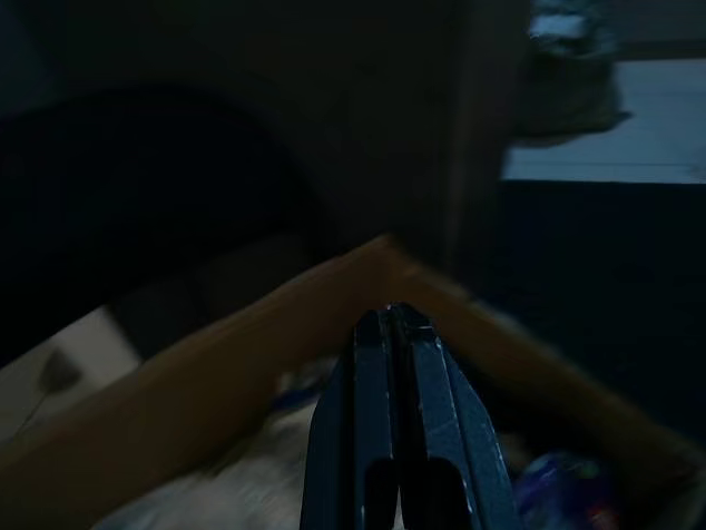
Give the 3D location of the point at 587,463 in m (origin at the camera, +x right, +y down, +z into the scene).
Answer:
(0.172, 0.146, 0.330)

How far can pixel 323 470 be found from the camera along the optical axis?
6.9 centimetres

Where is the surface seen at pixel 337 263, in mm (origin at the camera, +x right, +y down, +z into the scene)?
(-15, -2, 448)

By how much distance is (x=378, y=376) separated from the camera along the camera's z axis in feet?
0.263

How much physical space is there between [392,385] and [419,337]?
0.035ft

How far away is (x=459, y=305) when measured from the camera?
40.9 cm

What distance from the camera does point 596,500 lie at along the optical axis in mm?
316

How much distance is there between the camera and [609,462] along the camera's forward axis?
1.122 feet

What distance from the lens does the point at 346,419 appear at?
0.075 metres

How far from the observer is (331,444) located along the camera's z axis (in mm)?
72

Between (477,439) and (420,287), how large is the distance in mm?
375

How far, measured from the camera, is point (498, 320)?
1.262 feet

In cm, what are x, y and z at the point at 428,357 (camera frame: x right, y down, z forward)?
(1.4, 1.7, 8.2)

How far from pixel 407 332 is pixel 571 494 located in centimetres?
31.1

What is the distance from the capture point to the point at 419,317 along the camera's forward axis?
0.093m
